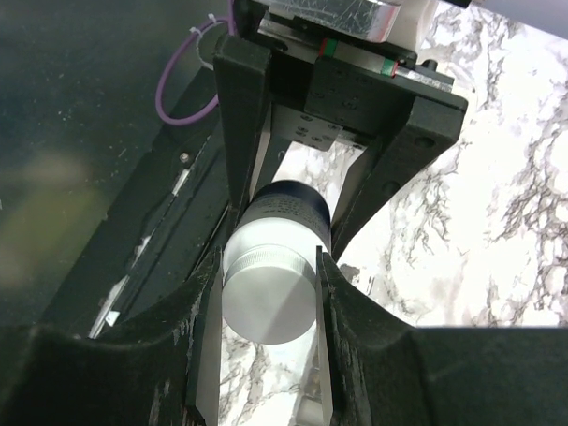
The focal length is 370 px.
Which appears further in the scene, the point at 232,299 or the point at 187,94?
the point at 187,94

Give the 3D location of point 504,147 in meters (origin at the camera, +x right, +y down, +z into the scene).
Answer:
(0.301, -0.089, 0.493)

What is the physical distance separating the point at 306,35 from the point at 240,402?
0.363m

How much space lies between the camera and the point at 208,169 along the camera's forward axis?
18.25 inches

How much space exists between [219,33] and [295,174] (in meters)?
0.246

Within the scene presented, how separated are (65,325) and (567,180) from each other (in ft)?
2.110

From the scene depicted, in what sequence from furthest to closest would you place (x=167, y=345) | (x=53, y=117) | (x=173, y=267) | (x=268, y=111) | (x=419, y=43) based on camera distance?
(x=53, y=117)
(x=173, y=267)
(x=268, y=111)
(x=419, y=43)
(x=167, y=345)

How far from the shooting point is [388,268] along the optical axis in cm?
43.4

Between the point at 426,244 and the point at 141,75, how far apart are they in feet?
1.433

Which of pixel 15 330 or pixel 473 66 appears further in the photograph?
pixel 473 66

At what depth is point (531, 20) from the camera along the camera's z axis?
0.577m

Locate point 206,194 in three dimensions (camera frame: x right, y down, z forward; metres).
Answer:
(-0.096, -0.023, 0.455)

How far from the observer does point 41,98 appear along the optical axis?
19.11 inches

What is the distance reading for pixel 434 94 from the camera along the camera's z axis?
5.35 inches

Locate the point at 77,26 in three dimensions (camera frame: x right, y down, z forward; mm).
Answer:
(-297, -267, 525)

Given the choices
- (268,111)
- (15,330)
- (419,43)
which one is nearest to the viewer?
(15,330)

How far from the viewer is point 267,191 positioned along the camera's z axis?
0.628ft

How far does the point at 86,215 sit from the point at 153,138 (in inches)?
4.95

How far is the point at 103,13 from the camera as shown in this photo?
0.534m

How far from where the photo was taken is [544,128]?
50.6 cm

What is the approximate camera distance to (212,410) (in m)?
0.108

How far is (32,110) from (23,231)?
16.6cm

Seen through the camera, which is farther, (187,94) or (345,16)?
(187,94)
